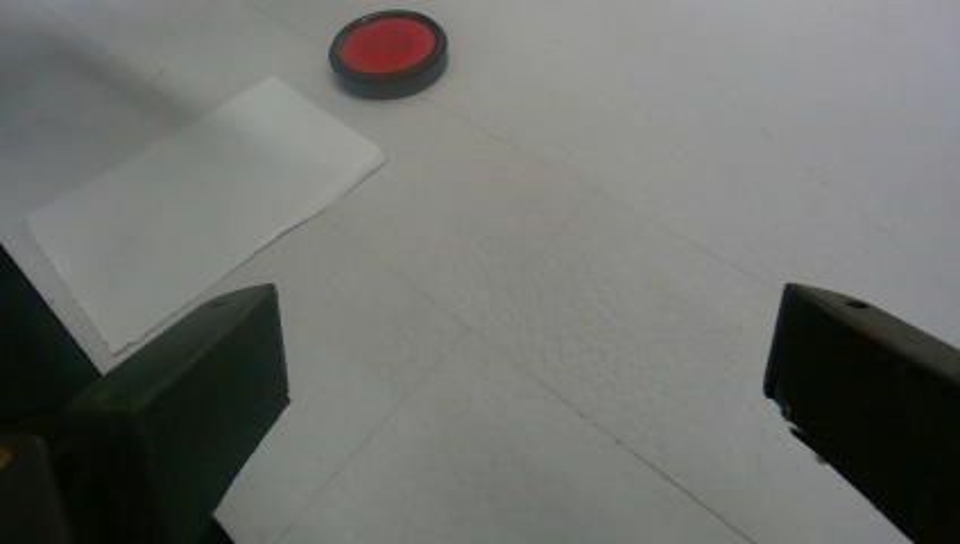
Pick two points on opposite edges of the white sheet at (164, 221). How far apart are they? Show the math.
Real span ~ 14.5 cm
Edges: (70, 287), (321, 112)
Apparent span = sqrt((321 - 70)**2 + (287 - 112)**2) = 306 px
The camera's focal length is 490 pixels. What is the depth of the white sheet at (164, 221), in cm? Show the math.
Depth = focal length * real span / apparent span = 490 * 14.5 / 306 = 23.2 cm
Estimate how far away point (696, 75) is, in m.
0.273
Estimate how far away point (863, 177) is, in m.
0.228
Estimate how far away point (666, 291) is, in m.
0.203
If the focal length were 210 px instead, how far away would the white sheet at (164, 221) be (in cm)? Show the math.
Depth = focal length * real span / apparent span = 210 * 14.5 / 306 = 10.0 cm
